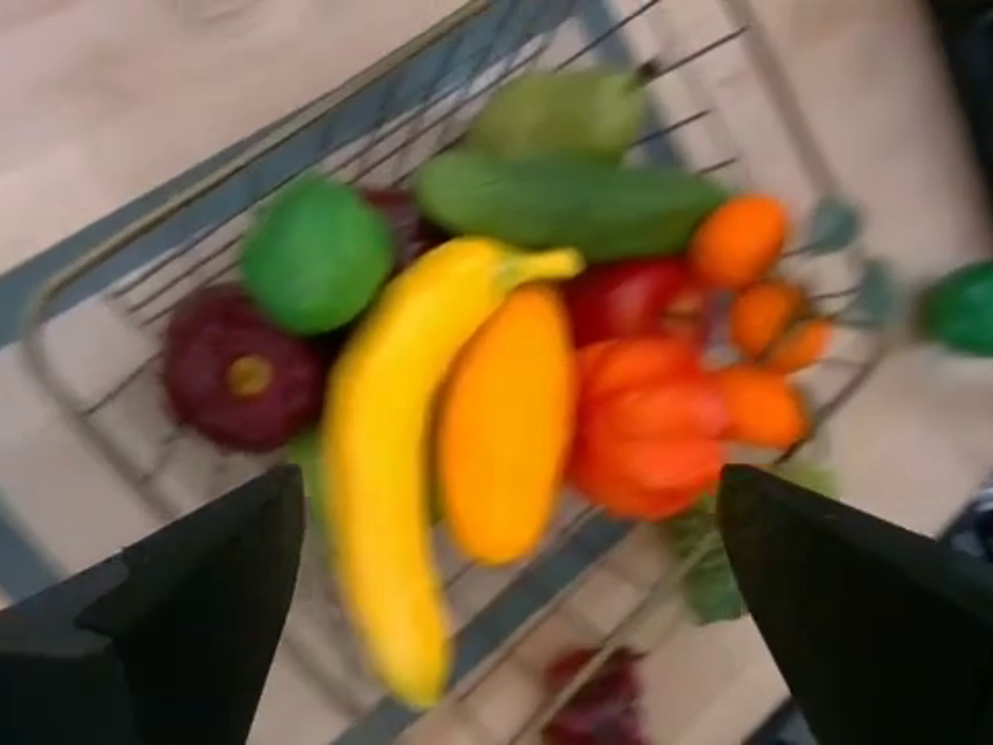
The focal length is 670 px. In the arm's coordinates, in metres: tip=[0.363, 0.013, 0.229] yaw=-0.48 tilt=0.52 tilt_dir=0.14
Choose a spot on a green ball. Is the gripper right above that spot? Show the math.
Green ball: at (315, 253)
Going straight down, the gripper lands at: (301, 408)
Offset right in the image ≈ -0.005 m, after correcting for the viewing angle (in raw pixels, the point is right of the landing spot)
Offset up in the image ≈ 0.051 m
Image right, in the arm's axes = (cos(yaw), sin(yaw)) = (cos(-0.48), sin(-0.48)) = (0.887, -0.462)
Image up, in the arm's axes = (-sin(yaw), cos(yaw)) = (0.462, 0.887)
Move = offset right * image right + offset up * image up = -0.005 * (0.887, -0.462) + 0.051 * (0.462, 0.887) = (0.019, 0.048) m
New position = tip + move = (0.363, 0.013) + (0.019, 0.048) = (0.382, 0.061) m
Length of the move = sqrt(0.019^2 + 0.048^2) = 0.052 m
Lined up (within 0.02 m)? 0.052 >= 0.02, so no
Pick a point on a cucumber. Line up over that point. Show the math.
Cucumber: at (578, 201)
Going straight down, the gripper lands at: (301, 408)
Offset right in the image ≈ 0.104 m
Offset up in the image ≈ 0.079 m
Image right, in the arm's axes = (cos(yaw), sin(yaw)) = (cos(-0.48), sin(-0.48)) = (0.887, -0.462)
Image up, in the arm's axes = (-sin(yaw), cos(yaw)) = (0.462, 0.887)
Move = offset right * image right + offset up * image up = 0.104 * (0.887, -0.462) + 0.079 * (0.462, 0.887) = (0.129, 0.022) m
New position = tip + move = (0.363, 0.013) + (0.129, 0.022) = (0.492, 0.035) m
Length of the move = sqrt(0.129^2 + 0.022^2) = 0.131 m
Lined up to begin with (within 0.02 m)? 0.131 >= 0.02, so no
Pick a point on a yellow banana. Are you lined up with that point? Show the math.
Yellow banana: at (392, 448)
Going straight down, the gripper lands at: (301, 408)
Offset right in the image ≈ 0.024 m
Offset up in the image ≈ -0.012 m
Image right, in the arm's axes = (cos(yaw), sin(yaw)) = (cos(-0.48), sin(-0.48)) = (0.887, -0.462)
Image up, in the arm's axes = (-sin(yaw), cos(yaw)) = (0.462, 0.887)
Move = offset right * image right + offset up * image up = 0.024 * (0.887, -0.462) + (-0.012) * (0.462, 0.887) = (0.016, -0.022) m
New position = tip + move = (0.363, 0.013) + (0.016, -0.022) = (0.379, -0.009) m
Length of the move = sqrt(0.016^2 + (-0.022)^2) = 0.027 m
Lined up (within 0.02 m)? 0.027 >= 0.02, so no
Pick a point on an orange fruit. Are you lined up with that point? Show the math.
Orange fruit: at (503, 423)
Going straight down, the gripper lands at: (301, 408)
Offset right in the image ≈ 0.064 m
Offset up in the image ≈ -0.005 m
Image right, in the arm's axes = (cos(yaw), sin(yaw)) = (cos(-0.48), sin(-0.48)) = (0.887, -0.462)
Image up, in the arm's axes = (-sin(yaw), cos(yaw)) = (0.462, 0.887)
Move = offset right * image right + offset up * image up = 0.064 * (0.887, -0.462) + (-0.005) * (0.462, 0.887) = (0.054, -0.034) m
New position = tip + move = (0.363, 0.013) + (0.054, -0.034) = (0.417, -0.021) m
Length of the move = sqrt(0.054^2 + (-0.034)^2) = 0.064 m
Lined up (within 0.02 m)? 0.064 >= 0.02, so no
